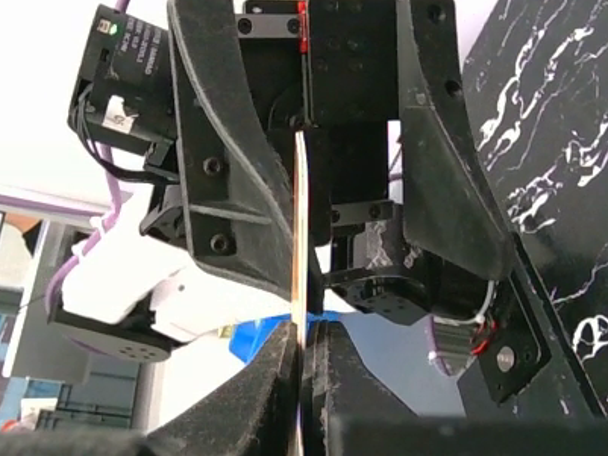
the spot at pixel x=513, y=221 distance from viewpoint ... 50.6 cm
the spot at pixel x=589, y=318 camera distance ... 39.5 cm
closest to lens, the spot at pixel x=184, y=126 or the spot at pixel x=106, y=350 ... the spot at pixel x=184, y=126
